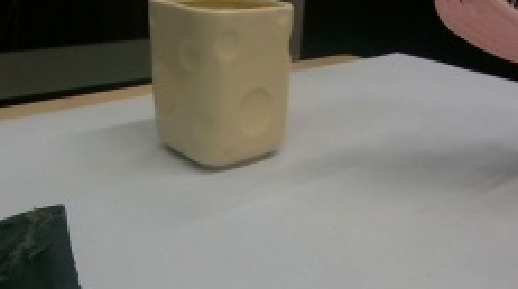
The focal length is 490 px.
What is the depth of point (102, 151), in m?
0.38
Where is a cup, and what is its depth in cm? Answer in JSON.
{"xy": [218, 32], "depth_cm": 30.2}
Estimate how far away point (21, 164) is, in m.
0.35
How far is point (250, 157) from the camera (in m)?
0.37
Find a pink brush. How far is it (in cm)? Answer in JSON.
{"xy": [496, 7], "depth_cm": 30.6}
